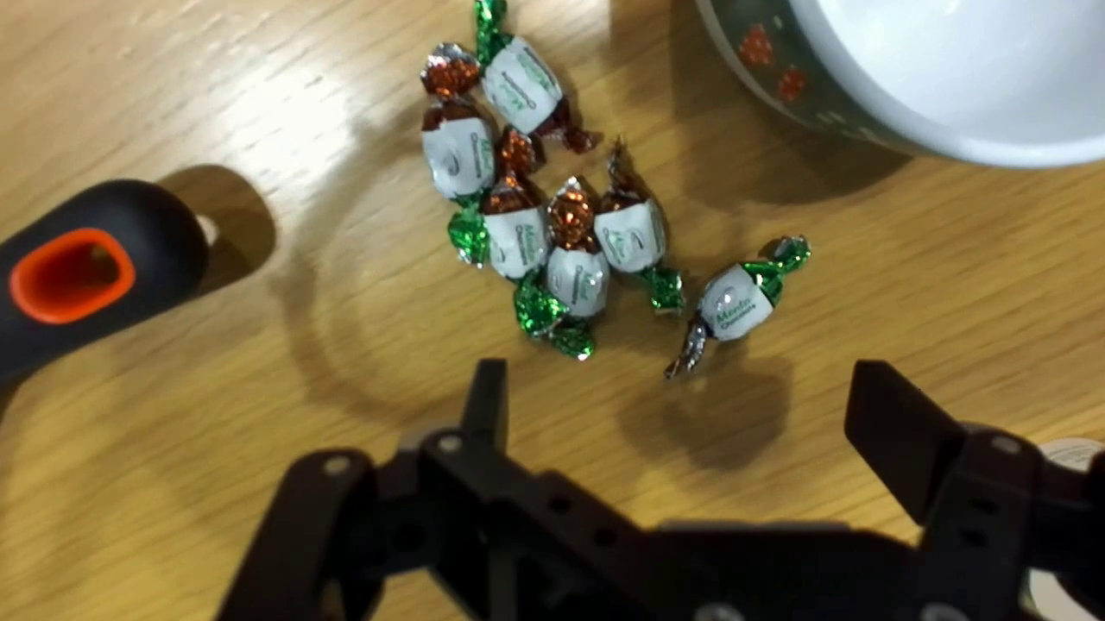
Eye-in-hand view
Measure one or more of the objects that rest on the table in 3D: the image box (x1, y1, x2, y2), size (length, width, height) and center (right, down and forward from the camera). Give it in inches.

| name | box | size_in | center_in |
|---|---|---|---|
| wrapped candy | [420, 43, 496, 266] | [2.5, 0.7, 0.6] | [-1.1, -1.8, 7.5] |
| wrapped candy | [595, 139, 685, 313] | [2.1, 0.8, 0.7] | [1.0, -0.9, 7.8] |
| wrapped candy | [546, 177, 609, 360] | [2.3, 0.7, 0.6] | [0.3, -0.5, 8.0] |

